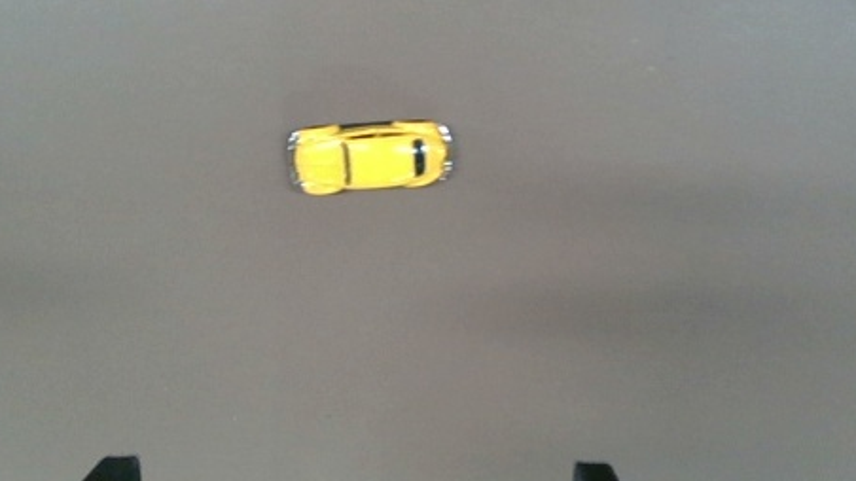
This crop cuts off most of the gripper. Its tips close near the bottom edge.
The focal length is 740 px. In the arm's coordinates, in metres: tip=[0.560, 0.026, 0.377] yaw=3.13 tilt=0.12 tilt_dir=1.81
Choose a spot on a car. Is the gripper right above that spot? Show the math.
Car: at (370, 160)
Where the gripper would land: (375, 181)
Error right in the image ≈ -0.003 m
Error up in the image ≈ 0.016 m
Image right, in the arm's axes = (cos(yaw), sin(yaw)) = (cos(3.13), sin(3.13)) = (-1.000, 0.012)
Image up, in the arm's axes = (-sin(yaw), cos(yaw)) = (-0.012, -1.000)
Move = error right × image right + error up × image up = -0.003 × (-1.000, 0.012) + 0.016 × (-0.012, -1.000) = (0.003, -0.016) m
Goal = tip + move = (0.560, 0.026) + (0.003, -0.016) = (0.563, 0.010) m
Distance to move = √(0.003² + (-0.016)²) = 0.016 m
Lined up (within 0.02 m)? 0.016 < 0.02, so yes
